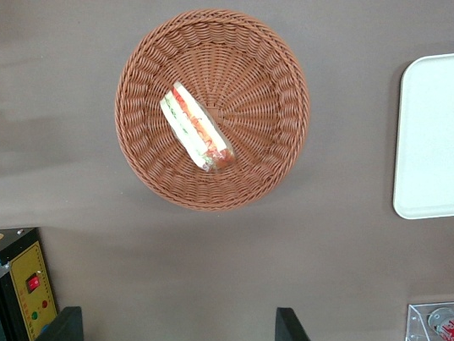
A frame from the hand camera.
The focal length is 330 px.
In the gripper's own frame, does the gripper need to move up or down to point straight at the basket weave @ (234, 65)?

up

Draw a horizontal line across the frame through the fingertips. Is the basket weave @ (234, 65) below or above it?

above

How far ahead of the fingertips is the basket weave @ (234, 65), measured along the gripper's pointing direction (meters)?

~0.386 m

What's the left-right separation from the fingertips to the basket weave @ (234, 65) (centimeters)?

right 5.9 cm

